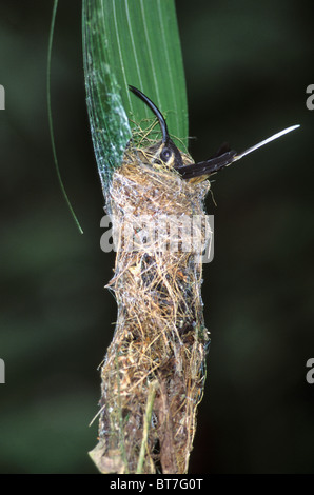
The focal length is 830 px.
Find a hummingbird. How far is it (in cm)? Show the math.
Pixel: (198, 167)
Edges: (150, 146), (297, 127)
Span in the image = √((297 − 150)² + (146 − 127)²) = 148 px
Real span ≈ 8.0 cm
Distance = focal length × real span ÷ span in the image = 830 × 8.0 ÷ 148 = 44.9 cm
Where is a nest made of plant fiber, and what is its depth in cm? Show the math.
Pixel: (155, 319)
Edges: (149, 471), (152, 149)
Span in the image = √((152 − 149)² + (471 − 149)²) = 322 px
Real span ≈ 17.2 cm
Distance = focal length × real span ÷ span in the image = 830 × 17.2 ÷ 322 = 44.3 cm
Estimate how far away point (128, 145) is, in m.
0.454
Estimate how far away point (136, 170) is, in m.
0.452
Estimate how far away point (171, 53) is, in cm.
46.7
